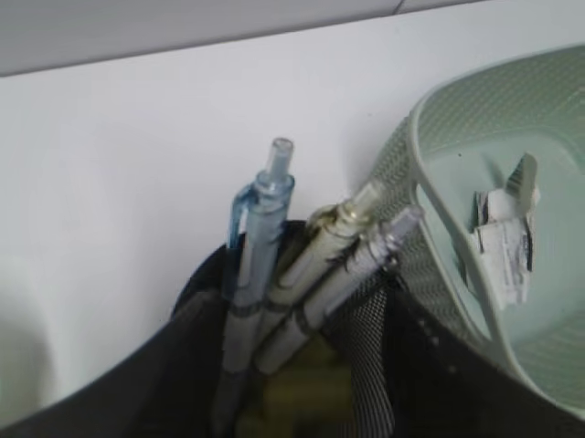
Which way, left or right, should you tell someone standing in front of the camera and facing it to turn so the basket at pixel (475, 182) is straight ahead? Answer: Left.
In photo terms, if a rope tied to the waste paper at pixel (503, 241) is pulled leftwards, does the waste paper at pixel (503, 241) move toward the centre or away from the centre? Answer: Toward the centre.
Which half of the photo should I crop off to keep the part of the waste paper at pixel (503, 241), right or left? Answer: Left.
